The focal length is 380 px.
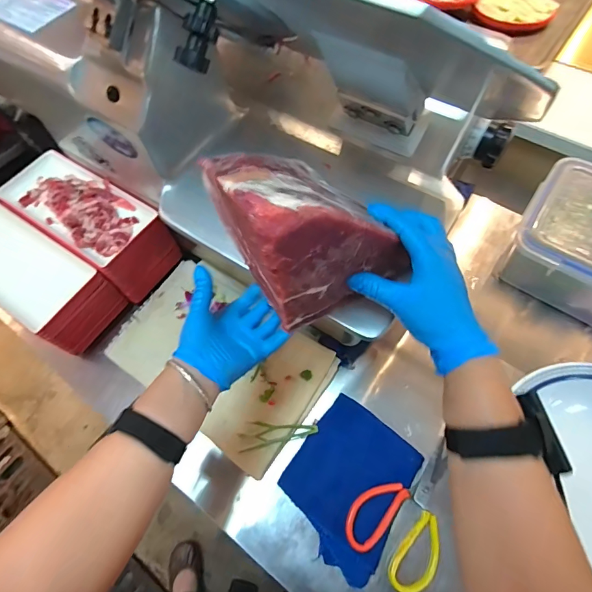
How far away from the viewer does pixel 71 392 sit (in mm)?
1387

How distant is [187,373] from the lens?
0.389 metres

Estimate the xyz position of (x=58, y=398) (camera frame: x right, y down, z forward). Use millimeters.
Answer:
(-837, 362, 1373)

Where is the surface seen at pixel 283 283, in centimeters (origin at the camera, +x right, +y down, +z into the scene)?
(-1.0, -1.0, 32.6)

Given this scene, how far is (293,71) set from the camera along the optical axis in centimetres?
57.4

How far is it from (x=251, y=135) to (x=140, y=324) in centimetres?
35.9

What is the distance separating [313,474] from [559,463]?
31.4 centimetres

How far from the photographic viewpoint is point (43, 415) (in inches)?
53.51

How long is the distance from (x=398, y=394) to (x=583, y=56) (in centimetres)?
252.7

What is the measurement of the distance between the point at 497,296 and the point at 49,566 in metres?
0.704

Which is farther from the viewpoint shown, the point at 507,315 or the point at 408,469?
the point at 507,315

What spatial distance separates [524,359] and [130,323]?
71.2 cm

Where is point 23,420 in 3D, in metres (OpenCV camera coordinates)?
(-0.949, 0.432, 1.360)

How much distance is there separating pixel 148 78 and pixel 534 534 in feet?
1.804

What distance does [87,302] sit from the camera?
59.7cm

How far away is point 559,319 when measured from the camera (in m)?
0.652

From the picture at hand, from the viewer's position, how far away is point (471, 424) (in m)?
0.306

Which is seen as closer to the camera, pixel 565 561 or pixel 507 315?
pixel 565 561

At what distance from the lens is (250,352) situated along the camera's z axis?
44.7cm

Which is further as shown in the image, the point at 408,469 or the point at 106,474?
the point at 408,469

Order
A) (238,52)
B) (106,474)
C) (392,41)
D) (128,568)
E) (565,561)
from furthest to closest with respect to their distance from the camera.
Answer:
1. (128,568)
2. (238,52)
3. (392,41)
4. (106,474)
5. (565,561)

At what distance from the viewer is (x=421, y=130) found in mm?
496

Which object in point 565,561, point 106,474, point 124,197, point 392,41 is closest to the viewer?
point 565,561
